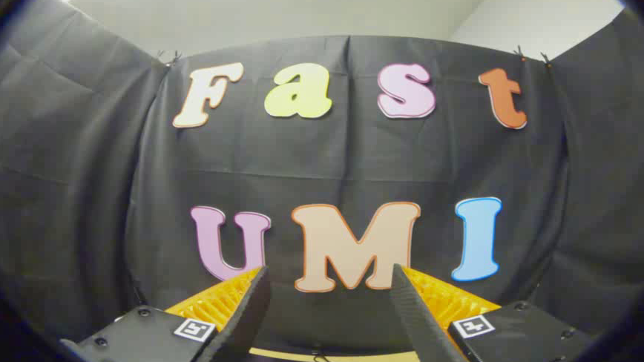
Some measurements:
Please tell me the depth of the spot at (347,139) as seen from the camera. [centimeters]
The depth is 72.2 centimetres.
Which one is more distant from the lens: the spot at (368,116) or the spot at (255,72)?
The spot at (255,72).
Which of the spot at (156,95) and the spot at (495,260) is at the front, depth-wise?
Closer: the spot at (495,260)
